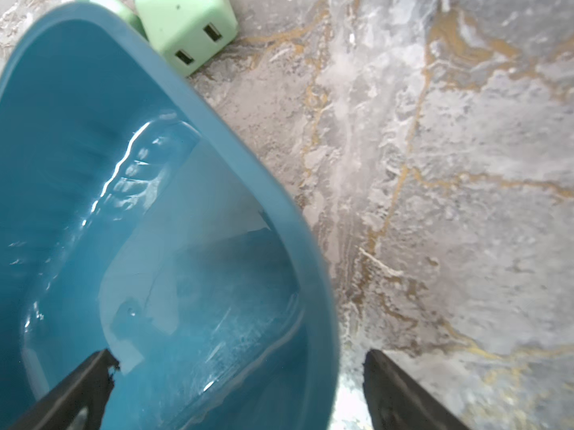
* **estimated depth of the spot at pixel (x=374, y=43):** 117 mm
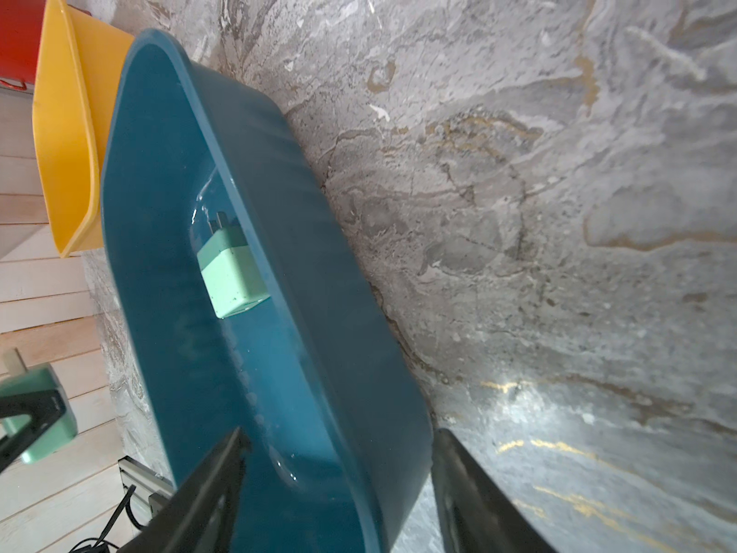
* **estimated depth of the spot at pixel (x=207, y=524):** 62 mm
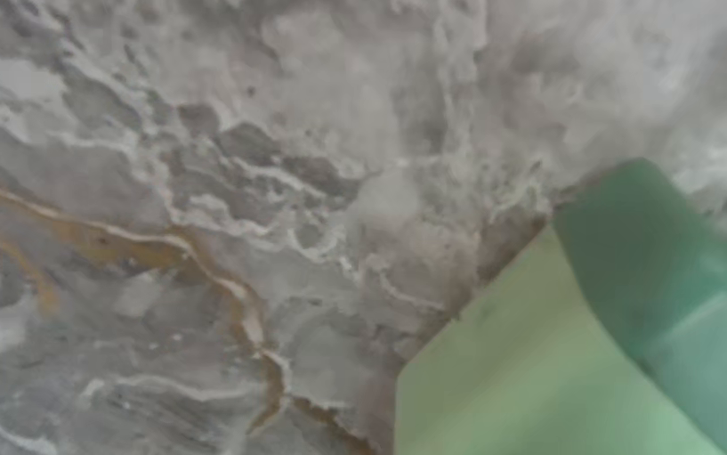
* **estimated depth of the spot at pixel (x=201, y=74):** 75 mm
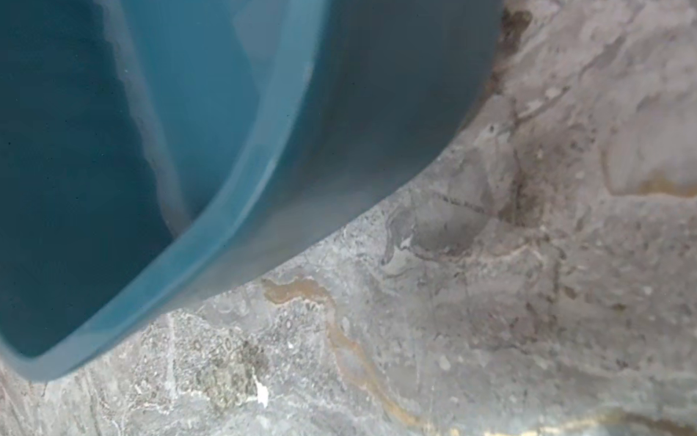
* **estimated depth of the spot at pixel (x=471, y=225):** 114 mm
